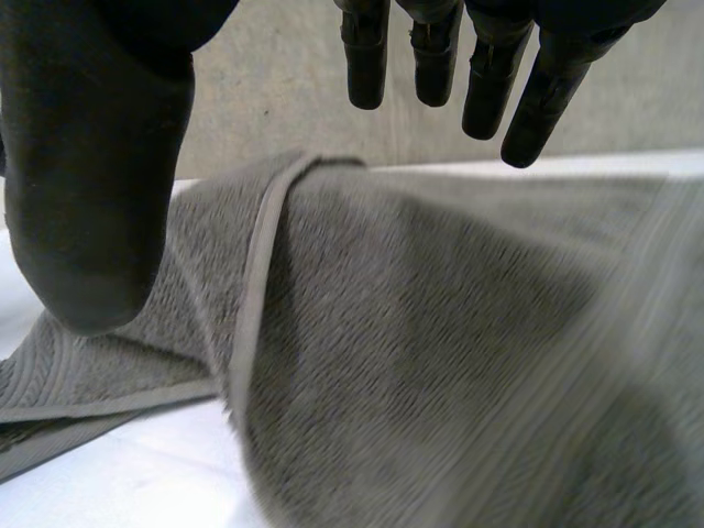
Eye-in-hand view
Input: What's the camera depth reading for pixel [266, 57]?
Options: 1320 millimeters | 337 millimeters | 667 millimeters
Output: 667 millimeters
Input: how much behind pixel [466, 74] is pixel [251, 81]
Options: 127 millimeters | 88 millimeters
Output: 127 millimeters
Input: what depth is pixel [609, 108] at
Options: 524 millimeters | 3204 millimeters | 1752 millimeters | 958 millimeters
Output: 524 millimeters
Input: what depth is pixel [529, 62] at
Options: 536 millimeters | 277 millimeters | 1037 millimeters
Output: 536 millimeters
